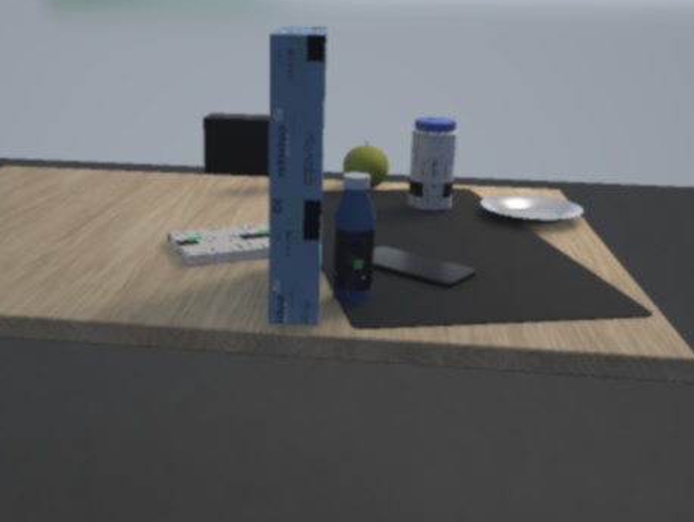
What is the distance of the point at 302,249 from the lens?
82.4 centimetres

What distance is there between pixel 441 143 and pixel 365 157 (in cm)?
18.6

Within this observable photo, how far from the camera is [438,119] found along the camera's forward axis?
1.314 meters

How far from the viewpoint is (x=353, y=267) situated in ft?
2.959

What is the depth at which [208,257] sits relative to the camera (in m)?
1.034

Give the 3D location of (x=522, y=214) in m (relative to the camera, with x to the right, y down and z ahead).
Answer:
(0.284, -0.075, 1.311)

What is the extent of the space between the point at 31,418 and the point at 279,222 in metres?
1.802

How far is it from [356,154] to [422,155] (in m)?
0.175

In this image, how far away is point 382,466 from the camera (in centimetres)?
215.6

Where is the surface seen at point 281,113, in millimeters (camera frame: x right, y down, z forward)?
(-65, -145, 779)

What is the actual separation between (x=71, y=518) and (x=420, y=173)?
1.233 metres

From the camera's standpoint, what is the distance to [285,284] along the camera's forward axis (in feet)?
2.741

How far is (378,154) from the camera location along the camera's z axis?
1.436m

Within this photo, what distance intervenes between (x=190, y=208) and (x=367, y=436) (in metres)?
1.204

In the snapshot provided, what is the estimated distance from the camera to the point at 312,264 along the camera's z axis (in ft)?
2.720

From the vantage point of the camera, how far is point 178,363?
269.9cm

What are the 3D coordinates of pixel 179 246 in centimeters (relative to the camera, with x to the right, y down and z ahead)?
(-22.8, -2.0, 107.1)
